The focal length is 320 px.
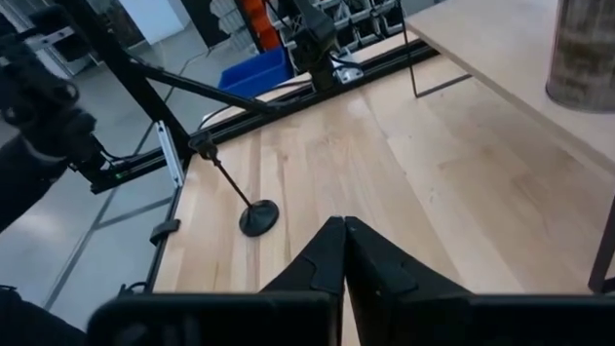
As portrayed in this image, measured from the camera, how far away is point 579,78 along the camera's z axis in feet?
0.744

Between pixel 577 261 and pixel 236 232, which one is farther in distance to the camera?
pixel 236 232

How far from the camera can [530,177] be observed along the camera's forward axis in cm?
38.0

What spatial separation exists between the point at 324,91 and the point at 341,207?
33.7 cm

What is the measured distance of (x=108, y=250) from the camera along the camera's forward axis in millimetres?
2199

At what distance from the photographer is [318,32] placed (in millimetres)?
604

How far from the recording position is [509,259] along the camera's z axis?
322 millimetres

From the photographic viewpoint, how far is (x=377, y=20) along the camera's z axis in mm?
2185

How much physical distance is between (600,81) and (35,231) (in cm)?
378.4

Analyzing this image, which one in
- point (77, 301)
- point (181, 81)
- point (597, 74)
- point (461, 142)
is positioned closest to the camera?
point (597, 74)

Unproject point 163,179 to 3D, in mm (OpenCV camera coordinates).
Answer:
(-1223, 58, 2669)

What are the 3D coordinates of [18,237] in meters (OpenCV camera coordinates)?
(-2.661, 0.591, 2.884)

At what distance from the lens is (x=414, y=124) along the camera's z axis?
1.760 feet

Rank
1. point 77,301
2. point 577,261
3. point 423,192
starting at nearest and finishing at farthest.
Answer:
point 577,261 → point 423,192 → point 77,301

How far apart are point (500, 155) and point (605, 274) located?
0.199 meters

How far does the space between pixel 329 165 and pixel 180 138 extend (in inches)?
15.61

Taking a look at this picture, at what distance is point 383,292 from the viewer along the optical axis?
6.2 centimetres

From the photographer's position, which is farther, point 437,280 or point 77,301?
point 77,301

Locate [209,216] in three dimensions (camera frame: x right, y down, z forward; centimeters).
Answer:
(-17.7, 7.9, 56.8)

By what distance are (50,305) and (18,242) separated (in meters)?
1.277

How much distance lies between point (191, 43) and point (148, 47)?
2.774 feet

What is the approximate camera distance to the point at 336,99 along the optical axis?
69.9 cm

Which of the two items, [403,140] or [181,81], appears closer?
[403,140]
